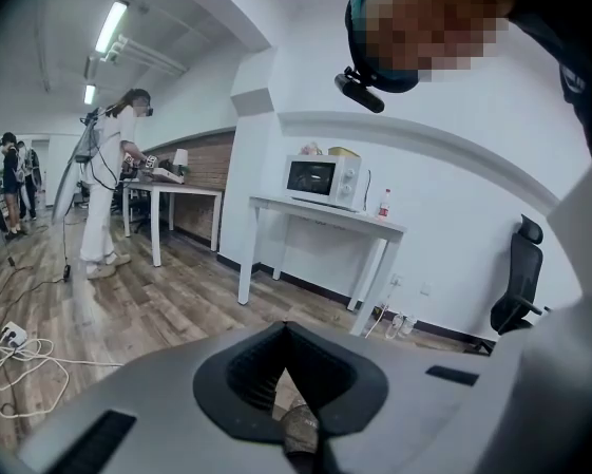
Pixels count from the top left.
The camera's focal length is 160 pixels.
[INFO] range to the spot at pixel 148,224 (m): 2.19
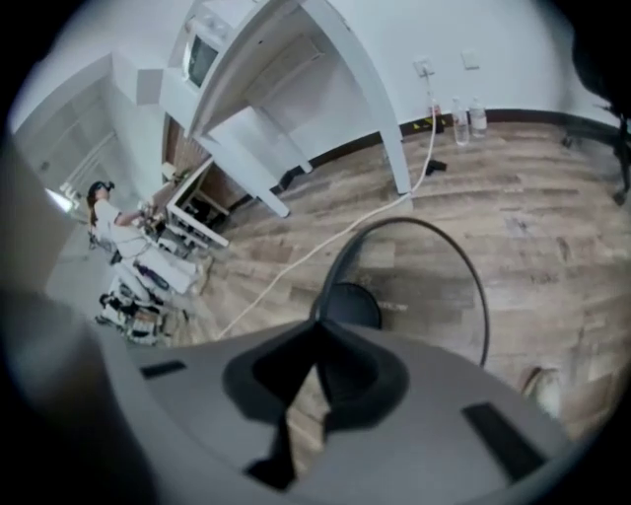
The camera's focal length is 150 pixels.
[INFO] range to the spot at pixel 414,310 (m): 0.32
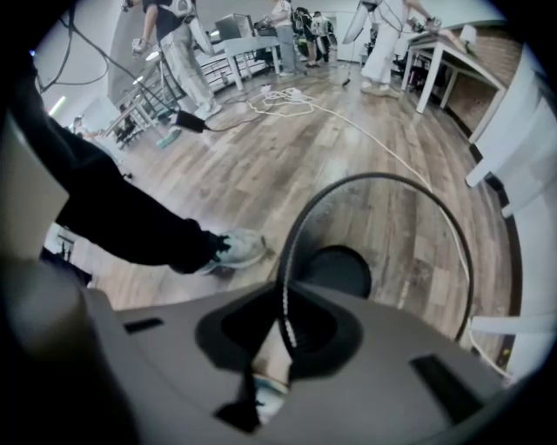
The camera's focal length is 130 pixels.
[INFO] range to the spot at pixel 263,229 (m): 0.42
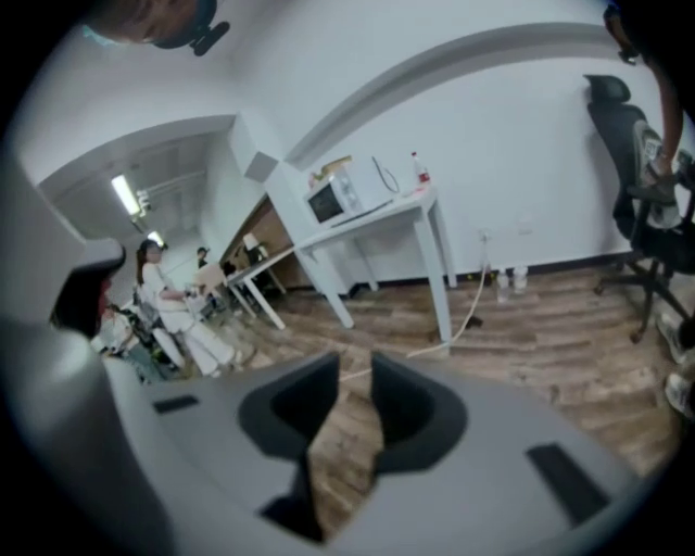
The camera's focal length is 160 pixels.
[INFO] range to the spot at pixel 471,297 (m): 0.96
